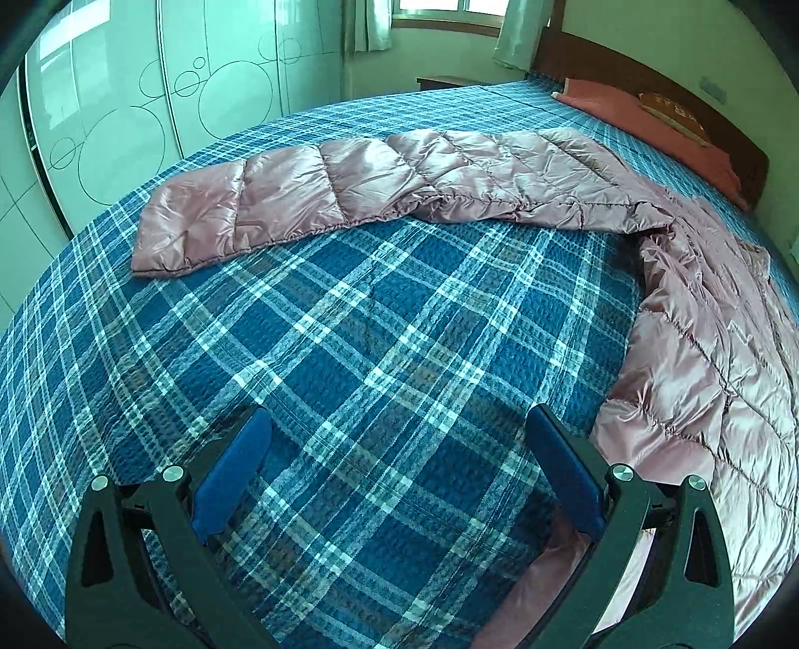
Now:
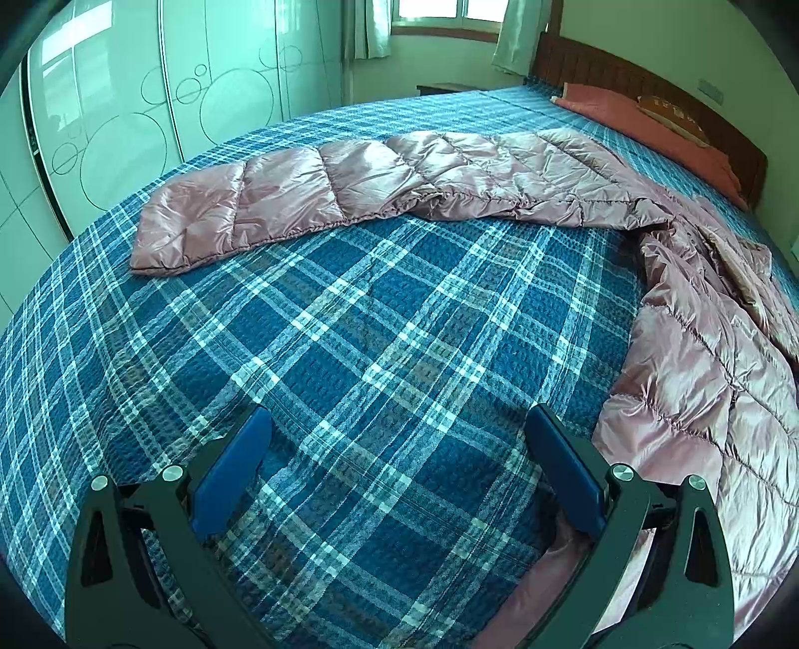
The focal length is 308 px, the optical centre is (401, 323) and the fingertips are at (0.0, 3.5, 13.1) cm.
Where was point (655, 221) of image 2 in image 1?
[655, 226]
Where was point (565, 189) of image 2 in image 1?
[565, 191]
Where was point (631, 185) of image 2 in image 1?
[631, 189]
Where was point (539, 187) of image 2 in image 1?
[540, 189]
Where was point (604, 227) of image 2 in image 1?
[603, 230]
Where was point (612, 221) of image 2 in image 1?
[612, 224]
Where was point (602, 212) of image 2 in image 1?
[602, 215]
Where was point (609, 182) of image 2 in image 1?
[610, 185]
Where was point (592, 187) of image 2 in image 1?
[592, 190]
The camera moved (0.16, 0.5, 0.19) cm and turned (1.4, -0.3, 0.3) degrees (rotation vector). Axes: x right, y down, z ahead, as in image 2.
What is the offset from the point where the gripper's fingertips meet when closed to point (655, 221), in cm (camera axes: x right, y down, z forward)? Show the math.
Match in image 1: (655, 226)
Lens distortion: noticeable, but triangulation still works here
Corrected for the turn = (655, 226) rotated by (-1.4, 0.3, -0.3) degrees = (655, 232)
Parallax in y = 232 - 221 = 11 px
Pixels from centre = 232 - 323 = -91 px
Depth = (focal length * move down - pixels from centre * move ahead) / parallax = (308 * 0.5 - (-91) * 0.19) / 11 = (154 - (-17.29)) / 11 = 171.29 / 11 = 15.6 cm
Right of the camera ≈ 18.4 cm
Down from the camera ≈ -7.3 cm
From the fingertips = (right, down, depth) - fingertips = (18.4, -7.3, 15.6) - (0.0, 3.5, 13.1) = (18.4, -10.8, 2.5) cm
Would closing now pinch that exact spot? no
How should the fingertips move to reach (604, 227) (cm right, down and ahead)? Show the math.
Match in image 1: (603, 230)
Lens distortion: noticeable, but triangulation still works here
Corrected for the turn = (603, 230) rotated by (-1.4, 0.3, -0.3) degrees = (603, 237)
Parallax in y = 237 - 227 = 10 px
Pixels from centre = 237 - 323 = -86 px
Depth = (focal length * move down - pixels from centre * move ahead) / parallax = (308 * 0.5 - (-86) * 0.19) / 10 = (154 - (-16.34)) / 10 = 170.34 / 10 = 17.0 cm
Right of the camera ≈ 14.0 cm
Down from the camera ≈ -6.6 cm
From the fingertips = (right, down, depth) - fingertips = (14.0, -6.6, 17.0) - (0.0, 3.5, 13.1) = (14.0, -10.1, 3.9) cm
Would closing now pinch that exact spot? no
